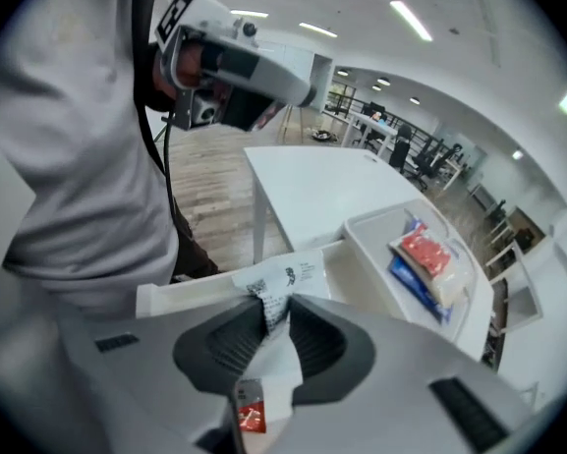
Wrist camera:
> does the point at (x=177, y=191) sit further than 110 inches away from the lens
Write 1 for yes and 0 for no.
0
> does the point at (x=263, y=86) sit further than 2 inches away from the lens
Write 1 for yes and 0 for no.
1
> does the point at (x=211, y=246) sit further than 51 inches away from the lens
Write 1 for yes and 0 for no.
0
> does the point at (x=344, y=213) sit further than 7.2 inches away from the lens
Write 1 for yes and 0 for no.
1
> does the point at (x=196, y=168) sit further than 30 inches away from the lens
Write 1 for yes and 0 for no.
1
